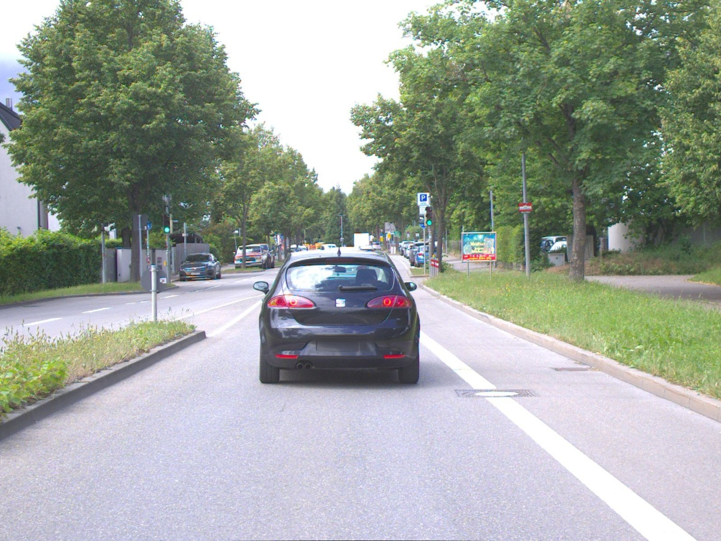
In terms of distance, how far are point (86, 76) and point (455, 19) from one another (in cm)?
2119

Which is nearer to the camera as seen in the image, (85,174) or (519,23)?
(519,23)

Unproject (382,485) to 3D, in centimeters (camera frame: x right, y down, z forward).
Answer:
(14, 137, 993)

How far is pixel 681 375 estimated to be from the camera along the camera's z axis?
16.0 metres

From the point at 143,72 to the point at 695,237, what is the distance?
24.1m

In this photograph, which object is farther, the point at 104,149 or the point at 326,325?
the point at 104,149

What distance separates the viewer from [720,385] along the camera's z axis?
47.8 feet

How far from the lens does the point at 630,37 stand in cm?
4558

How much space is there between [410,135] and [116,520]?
67.2 meters

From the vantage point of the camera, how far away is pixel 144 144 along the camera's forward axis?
5673cm

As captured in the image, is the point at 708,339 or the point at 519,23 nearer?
the point at 708,339

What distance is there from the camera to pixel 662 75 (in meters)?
41.4

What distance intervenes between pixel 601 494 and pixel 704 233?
2366 inches

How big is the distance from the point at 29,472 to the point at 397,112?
2571 inches

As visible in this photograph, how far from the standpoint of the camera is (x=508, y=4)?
147 feet

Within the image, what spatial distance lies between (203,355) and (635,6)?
24.5 meters

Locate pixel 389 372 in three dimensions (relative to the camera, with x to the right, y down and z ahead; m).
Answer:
(0.30, 1.03, 15.76)

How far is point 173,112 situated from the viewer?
5587 cm

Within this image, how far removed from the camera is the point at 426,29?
4539 centimetres

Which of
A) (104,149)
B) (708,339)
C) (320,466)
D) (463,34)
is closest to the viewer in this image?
(320,466)

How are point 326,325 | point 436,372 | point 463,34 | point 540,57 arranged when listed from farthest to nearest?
point 463,34 > point 540,57 > point 436,372 > point 326,325

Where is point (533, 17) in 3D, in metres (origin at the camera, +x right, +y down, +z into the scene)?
(4.84, -7.02, 43.19)

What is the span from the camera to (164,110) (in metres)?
56.0
